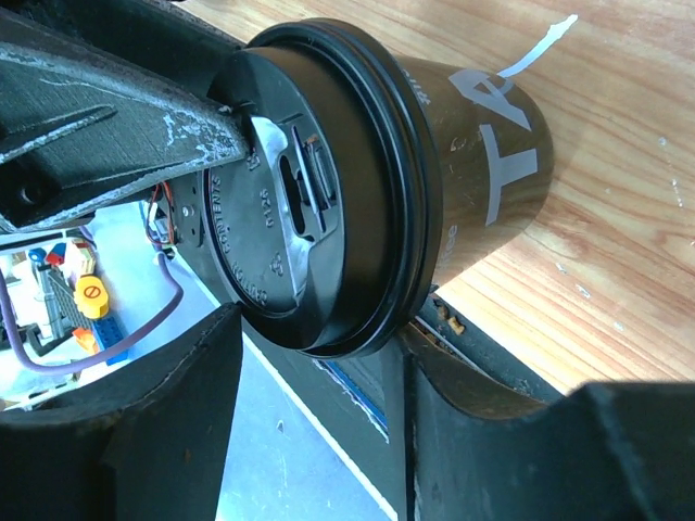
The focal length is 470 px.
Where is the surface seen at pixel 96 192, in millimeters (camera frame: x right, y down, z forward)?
(-76, -21, 137)

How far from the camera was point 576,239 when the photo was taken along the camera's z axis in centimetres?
16.9

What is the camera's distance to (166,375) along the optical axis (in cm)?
8.7

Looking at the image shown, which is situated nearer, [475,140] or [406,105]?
[406,105]

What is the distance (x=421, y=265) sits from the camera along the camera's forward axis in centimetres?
10.2

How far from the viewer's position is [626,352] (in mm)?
167

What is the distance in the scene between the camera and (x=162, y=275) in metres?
0.513

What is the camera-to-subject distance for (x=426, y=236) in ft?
0.328

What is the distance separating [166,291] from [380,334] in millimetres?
454

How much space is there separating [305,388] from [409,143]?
0.271 meters

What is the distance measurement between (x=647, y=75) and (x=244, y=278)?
0.133 m

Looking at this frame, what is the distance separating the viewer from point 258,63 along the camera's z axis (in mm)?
105

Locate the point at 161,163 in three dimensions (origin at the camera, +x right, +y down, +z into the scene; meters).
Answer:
(-0.054, -0.028, 0.132)

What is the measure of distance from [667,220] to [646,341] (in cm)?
4.2

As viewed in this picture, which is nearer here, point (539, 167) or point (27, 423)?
point (27, 423)

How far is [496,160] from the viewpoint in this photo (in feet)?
0.438

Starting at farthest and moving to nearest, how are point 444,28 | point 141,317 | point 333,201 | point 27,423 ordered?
point 141,317
point 444,28
point 333,201
point 27,423

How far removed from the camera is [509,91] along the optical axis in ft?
0.512

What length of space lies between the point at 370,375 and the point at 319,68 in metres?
0.211

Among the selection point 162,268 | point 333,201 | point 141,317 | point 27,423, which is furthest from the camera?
point 141,317

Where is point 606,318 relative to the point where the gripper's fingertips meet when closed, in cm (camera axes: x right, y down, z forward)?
(10.4, 0.4, 2.0)

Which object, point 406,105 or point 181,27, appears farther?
point 181,27

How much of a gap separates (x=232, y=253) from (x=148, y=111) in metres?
0.045

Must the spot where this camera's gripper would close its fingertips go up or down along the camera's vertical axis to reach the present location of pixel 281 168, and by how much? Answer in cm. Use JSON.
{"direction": "up", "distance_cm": 3.9}

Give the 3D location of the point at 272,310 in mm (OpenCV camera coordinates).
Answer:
(-20, 13, 122)

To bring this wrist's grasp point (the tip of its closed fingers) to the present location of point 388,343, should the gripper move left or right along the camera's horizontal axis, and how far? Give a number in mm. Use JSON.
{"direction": "right", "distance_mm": 22}

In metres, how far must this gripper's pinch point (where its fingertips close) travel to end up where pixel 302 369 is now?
0.195
